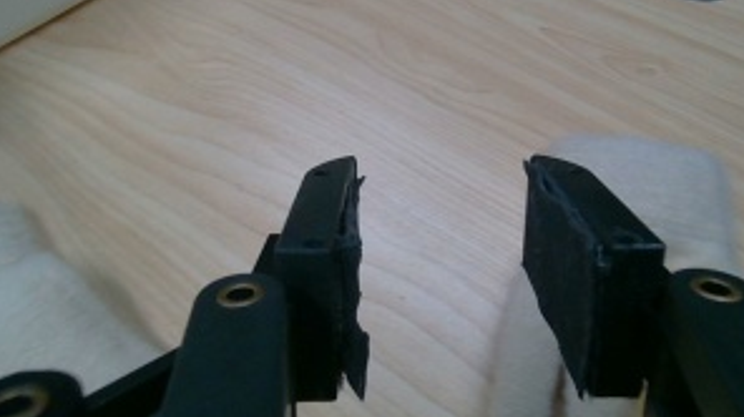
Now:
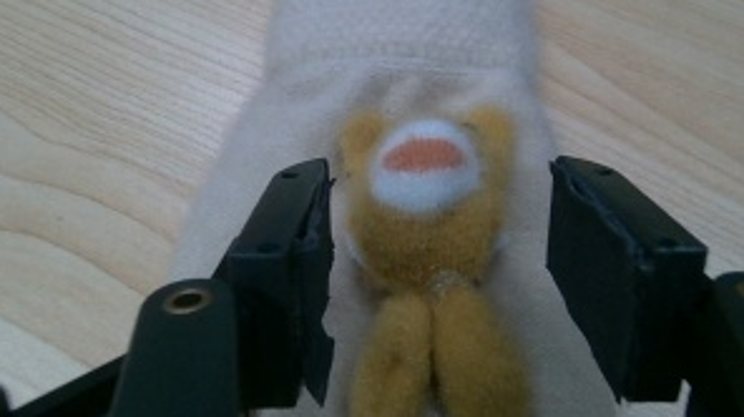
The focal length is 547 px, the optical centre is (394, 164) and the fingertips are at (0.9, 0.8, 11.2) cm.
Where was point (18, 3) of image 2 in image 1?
[358, 142]
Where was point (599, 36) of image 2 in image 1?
out of view
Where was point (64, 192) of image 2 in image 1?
[401, 279]
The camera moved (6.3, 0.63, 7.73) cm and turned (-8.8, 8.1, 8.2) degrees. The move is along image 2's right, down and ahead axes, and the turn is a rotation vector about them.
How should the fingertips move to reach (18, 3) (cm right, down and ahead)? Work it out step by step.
Same point in image 1: (358, 142)
Lens distortion: small
With the camera's turn undone = (358, 142) rotated by (8.8, -8.1, -8.2) degrees = (269, 67)
Disparity in x = 269 - 18 = 251 px
Pixels from centre = 269 - 394 = -125 px
Depth = (focal length * move right - pixels from centre * move ahead) / disparity = (547 * 6.3 - (-125) * 7.73) / 251 = (3446.1 - (-966.25)) / 251 = 4412.35 / 251 = 17.6 cm
Right of the camera = (x - centre x) * depth / focal length = (18 - 394) * 17.6 / 547 = -12.1 cm
Down from the camera = (y - centre y) * depth / focal length = (3 - 164) * 17.6 / 547 = -5.2 cm
From the fingertips = (right, down, depth) - fingertips = (-12.1, -5.2, 17.6) - (0.9, 0.8, 11.2) = (-13.0, -6.0, 6.4) cm
Is that point where the fingertips would close? no
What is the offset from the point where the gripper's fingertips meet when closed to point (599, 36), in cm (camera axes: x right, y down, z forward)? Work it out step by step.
Same point in image 1: out of view, so can't triangulate
Depth by eye ≈ 17.0 cm
Right of the camera = (x - centre x) * depth / focal length = (599 - 394) * 17.0 / 547 = 6.4 cm
Down from the camera = (y - centre y) * depth / focal length = (36 - 164) * 17.0 / 547 = -4.0 cm
From the fingertips = (right, down, depth) - fingertips = (6.4, -4.0, 17.0) - (0.9, 0.8, 11.2) = (5.5, -4.8, 5.8) cm
Is that point where the fingertips would close? no
